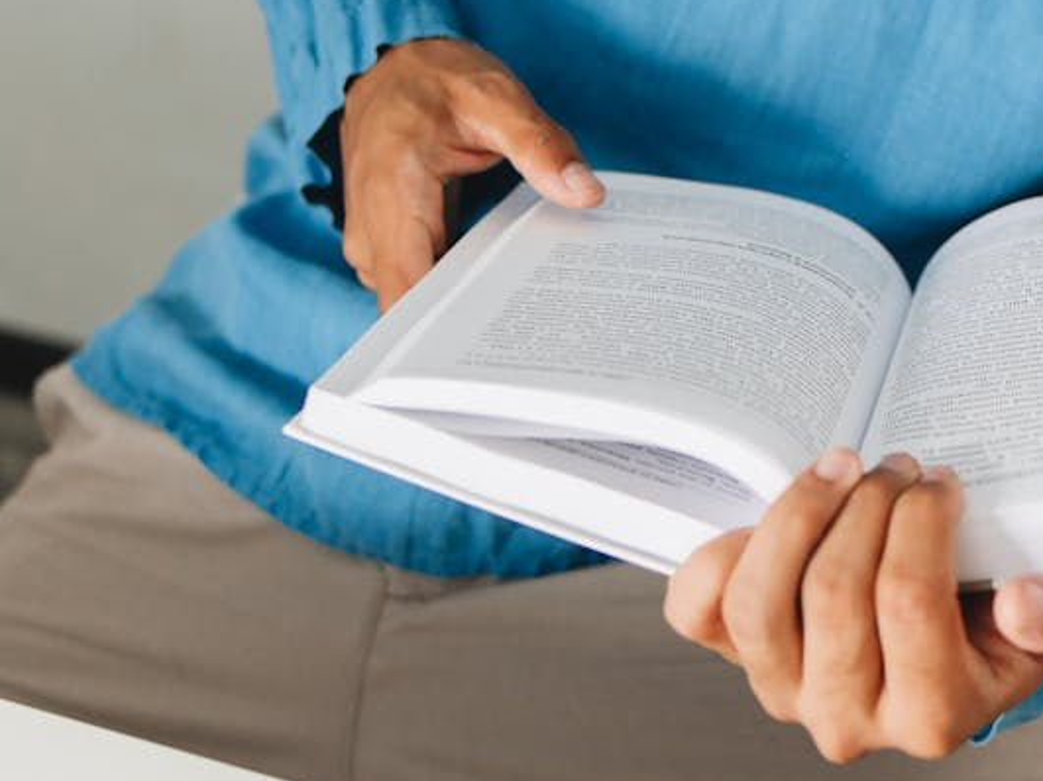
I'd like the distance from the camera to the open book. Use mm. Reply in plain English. The z-distance from the camera to the open book is 813 mm.
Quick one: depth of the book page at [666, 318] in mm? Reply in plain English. Looking through the camera, the book page at [666, 318] is about 819 mm away.
